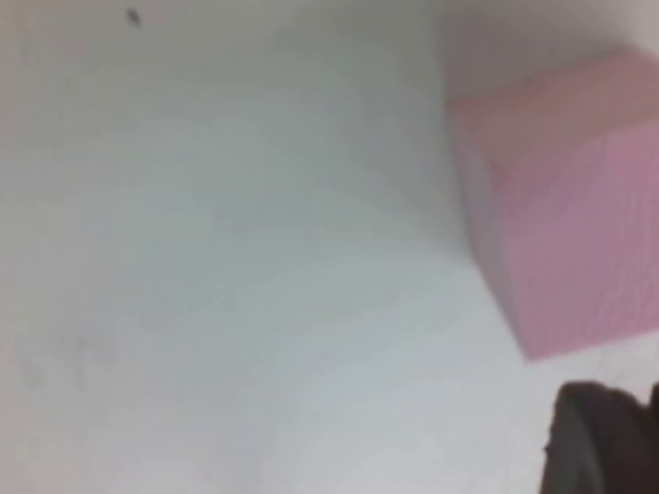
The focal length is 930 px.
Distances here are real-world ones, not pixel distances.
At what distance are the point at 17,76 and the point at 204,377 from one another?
0.09m

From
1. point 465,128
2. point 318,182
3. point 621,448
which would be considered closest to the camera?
point 621,448

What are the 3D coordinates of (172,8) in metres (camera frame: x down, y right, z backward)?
(-0.054, -0.035, -0.207)

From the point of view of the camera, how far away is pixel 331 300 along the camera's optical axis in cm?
24.0

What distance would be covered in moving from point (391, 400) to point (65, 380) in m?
0.09

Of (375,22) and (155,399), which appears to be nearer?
(375,22)

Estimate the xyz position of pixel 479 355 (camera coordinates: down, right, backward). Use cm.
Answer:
(2.9, 4.0, -25.0)

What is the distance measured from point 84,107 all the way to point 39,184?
0.074 ft

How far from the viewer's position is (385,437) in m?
0.26

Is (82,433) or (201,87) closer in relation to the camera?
(201,87)

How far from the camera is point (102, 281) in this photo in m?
0.23

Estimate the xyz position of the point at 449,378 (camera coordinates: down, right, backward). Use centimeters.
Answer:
(3.5, 3.2, -25.2)

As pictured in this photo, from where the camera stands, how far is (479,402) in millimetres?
256

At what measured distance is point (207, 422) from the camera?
250 millimetres

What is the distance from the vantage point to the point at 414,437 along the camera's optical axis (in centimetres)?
25.8

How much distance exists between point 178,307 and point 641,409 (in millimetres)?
150

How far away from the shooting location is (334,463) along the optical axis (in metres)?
0.26

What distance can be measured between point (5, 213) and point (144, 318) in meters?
0.04

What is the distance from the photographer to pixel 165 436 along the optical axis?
251mm

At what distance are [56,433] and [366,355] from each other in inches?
3.36

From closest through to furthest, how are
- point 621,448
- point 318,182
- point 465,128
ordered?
point 621,448
point 465,128
point 318,182

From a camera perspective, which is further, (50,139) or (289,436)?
(289,436)

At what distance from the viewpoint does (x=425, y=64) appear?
0.716ft
